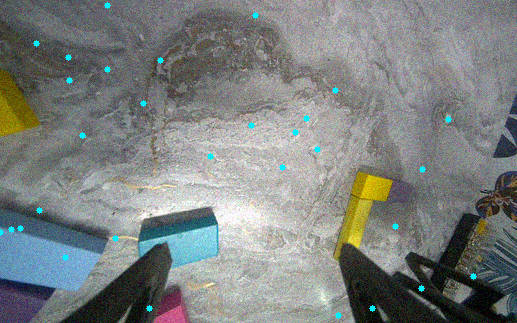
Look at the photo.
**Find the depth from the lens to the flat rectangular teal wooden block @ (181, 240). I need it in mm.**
144 millimetres

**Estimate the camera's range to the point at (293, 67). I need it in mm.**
171 millimetres

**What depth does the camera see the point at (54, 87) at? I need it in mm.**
108 millimetres

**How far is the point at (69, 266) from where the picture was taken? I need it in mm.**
116 millimetres

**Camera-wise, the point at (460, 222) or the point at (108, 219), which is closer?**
the point at (108, 219)

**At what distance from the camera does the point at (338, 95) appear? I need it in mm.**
201 millimetres

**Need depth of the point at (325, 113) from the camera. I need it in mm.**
198 millimetres

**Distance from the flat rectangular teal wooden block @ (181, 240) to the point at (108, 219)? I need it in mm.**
54 millimetres

